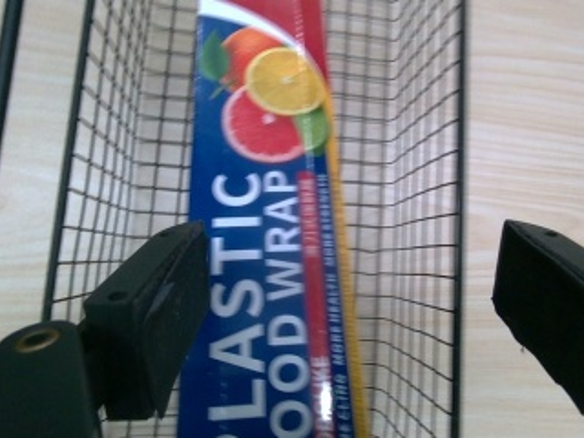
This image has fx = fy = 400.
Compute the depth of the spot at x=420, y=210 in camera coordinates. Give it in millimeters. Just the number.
238

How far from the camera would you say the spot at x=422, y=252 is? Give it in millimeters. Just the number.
236

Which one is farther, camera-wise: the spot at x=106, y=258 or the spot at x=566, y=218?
spot at x=566, y=218

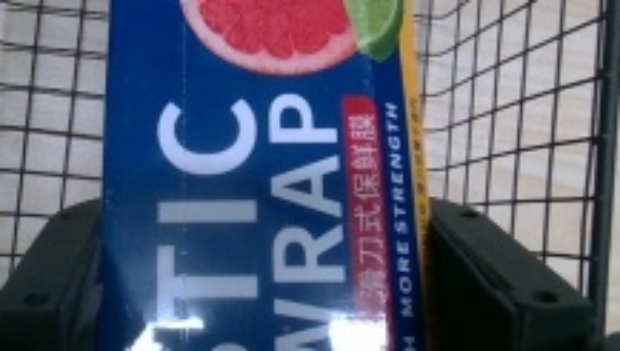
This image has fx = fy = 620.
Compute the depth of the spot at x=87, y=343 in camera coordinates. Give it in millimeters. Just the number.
71

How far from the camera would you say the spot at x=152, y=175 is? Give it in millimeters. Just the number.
74

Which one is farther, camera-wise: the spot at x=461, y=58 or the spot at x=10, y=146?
spot at x=461, y=58

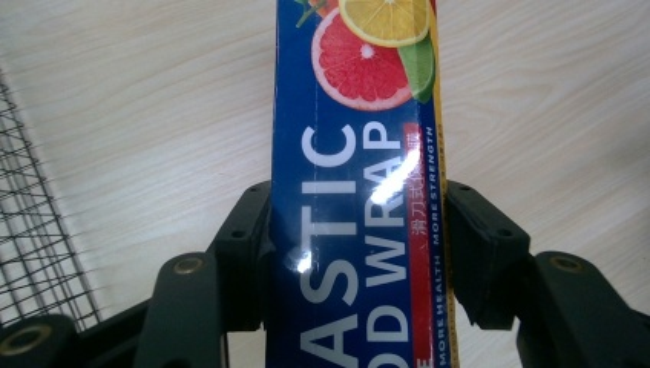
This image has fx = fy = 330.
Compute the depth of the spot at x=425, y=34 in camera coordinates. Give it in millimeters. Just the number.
88

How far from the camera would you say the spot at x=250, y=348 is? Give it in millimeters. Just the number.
226

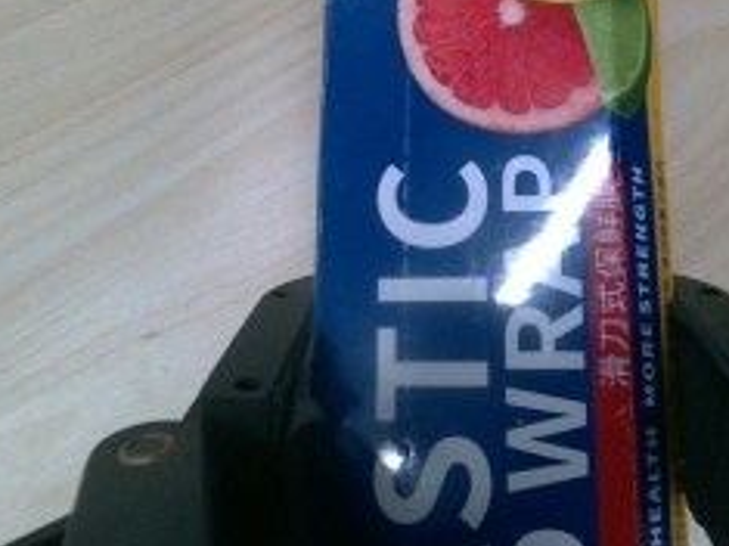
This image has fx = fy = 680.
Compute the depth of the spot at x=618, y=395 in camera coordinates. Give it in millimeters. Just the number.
71

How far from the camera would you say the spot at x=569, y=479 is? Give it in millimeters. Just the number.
69

